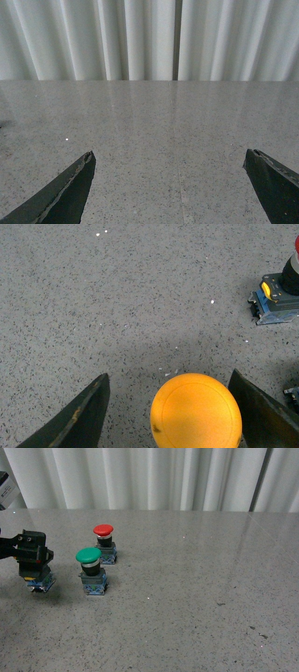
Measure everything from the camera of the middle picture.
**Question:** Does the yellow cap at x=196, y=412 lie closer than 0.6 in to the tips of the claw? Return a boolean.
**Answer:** false

